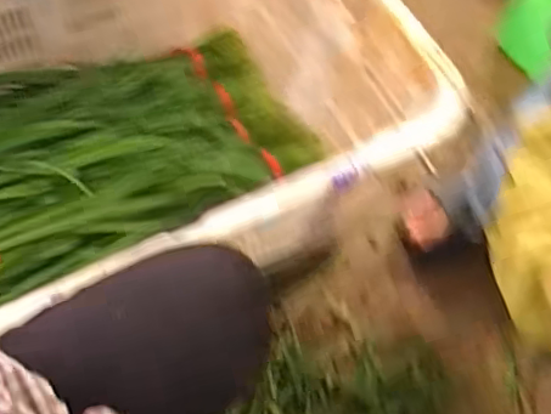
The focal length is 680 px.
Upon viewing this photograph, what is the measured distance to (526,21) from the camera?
108.2 centimetres

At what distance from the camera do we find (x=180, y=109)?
891 millimetres

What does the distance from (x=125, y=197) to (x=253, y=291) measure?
30.7 cm

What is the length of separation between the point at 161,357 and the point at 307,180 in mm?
218

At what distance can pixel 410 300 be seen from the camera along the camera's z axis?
98.4cm

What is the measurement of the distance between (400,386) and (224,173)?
37.0 centimetres

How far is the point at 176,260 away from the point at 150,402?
13.1cm

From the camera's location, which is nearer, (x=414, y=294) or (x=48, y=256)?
(x=48, y=256)

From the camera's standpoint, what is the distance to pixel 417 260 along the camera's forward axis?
107.8 cm

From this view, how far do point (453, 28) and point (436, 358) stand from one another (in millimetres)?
793

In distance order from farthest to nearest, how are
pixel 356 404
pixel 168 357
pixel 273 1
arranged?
pixel 273 1 > pixel 356 404 > pixel 168 357

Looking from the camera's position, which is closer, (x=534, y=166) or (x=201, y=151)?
(x=534, y=166)

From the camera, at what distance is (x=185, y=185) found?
32.34 inches

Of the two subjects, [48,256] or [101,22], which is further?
[101,22]

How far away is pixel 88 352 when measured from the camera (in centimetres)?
55.1

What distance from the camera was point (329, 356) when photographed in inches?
36.92

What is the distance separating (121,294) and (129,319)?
0.022 m

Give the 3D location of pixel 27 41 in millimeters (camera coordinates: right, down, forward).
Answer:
(-340, -228, 897)

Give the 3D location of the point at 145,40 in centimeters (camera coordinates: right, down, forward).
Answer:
(-19.9, -25.4, 101.6)

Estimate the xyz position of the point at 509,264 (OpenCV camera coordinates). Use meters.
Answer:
(0.192, 0.048, 0.594)

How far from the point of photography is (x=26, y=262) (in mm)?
776

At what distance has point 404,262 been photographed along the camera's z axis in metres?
1.077

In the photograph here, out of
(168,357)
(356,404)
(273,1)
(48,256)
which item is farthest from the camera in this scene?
(273,1)
